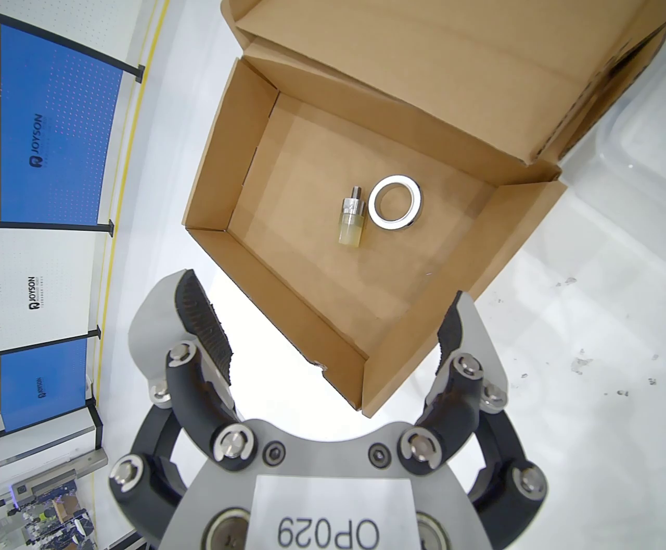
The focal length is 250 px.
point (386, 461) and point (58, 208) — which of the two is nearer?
point (386, 461)

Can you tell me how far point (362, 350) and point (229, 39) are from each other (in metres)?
1.596

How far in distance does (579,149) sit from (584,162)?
0.011m

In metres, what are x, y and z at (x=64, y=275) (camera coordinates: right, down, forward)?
(-2.235, -0.011, 2.050)

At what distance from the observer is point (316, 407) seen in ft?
1.055

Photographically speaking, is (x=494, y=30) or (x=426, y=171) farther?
(x=426, y=171)

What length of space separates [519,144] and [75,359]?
379.5cm

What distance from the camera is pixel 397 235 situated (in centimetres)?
24.6

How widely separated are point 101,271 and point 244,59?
9.354 ft

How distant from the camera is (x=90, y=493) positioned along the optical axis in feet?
9.935

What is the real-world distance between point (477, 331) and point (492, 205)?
0.150m

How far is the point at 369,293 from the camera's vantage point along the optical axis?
266 mm

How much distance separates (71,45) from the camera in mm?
1234

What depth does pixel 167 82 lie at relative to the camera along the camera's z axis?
144.3cm

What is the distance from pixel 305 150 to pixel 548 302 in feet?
0.925

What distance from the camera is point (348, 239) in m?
0.259

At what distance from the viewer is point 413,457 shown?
5.9 cm

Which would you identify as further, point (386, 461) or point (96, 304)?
point (96, 304)

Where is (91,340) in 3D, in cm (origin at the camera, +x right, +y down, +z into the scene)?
(-247.2, 69.5, 256.3)

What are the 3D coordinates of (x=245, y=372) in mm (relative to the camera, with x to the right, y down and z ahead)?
(-118, 152, 392)

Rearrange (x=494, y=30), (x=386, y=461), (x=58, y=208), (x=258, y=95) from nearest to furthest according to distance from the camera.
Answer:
(x=386, y=461), (x=494, y=30), (x=258, y=95), (x=58, y=208)

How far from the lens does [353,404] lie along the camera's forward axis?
21.1cm

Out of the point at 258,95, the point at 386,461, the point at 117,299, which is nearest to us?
the point at 386,461
